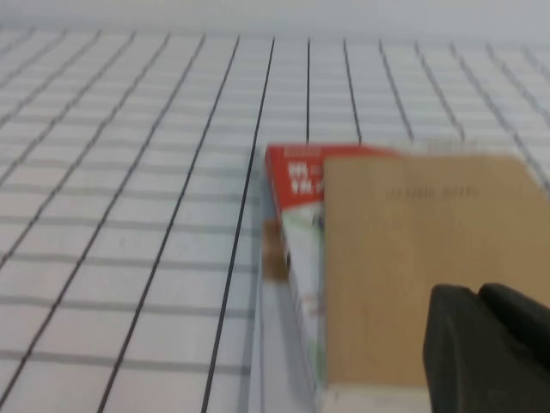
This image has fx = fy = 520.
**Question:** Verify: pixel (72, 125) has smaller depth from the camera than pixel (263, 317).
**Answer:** No.

